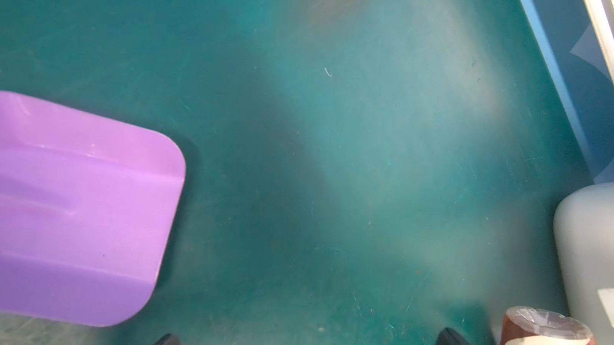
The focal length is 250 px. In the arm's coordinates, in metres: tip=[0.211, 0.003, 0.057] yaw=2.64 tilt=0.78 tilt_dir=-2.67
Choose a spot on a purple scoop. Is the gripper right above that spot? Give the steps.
Purple scoop: pixel (60, 208)
Spot straight below the gripper: (259, 308)
Offset right in the picture ≈ -0.086 m
Offset up in the picture ≈ 0.047 m
Picture right, in the arm's axes = (cos(yaw), sin(yaw)) = (cos(2.64), sin(2.64)) = (-0.877, 0.481)
Picture up, in the arm's axes = (-sin(yaw), cos(yaw)) = (-0.481, -0.877)
Move = offset right × picture right + offset up × picture up = -0.086 × (-0.877, 0.481) + 0.047 × (-0.481, -0.877) = (0.053, -0.083) m
Target = tip + move = (0.211, 0.003) + (0.053, -0.083) = (0.264, -0.080) m
Length of the move = √(0.053² + (-0.083)²) = 0.098 m
Lined up (within 0.02 m)? 0.098 ≥ 0.02, so no
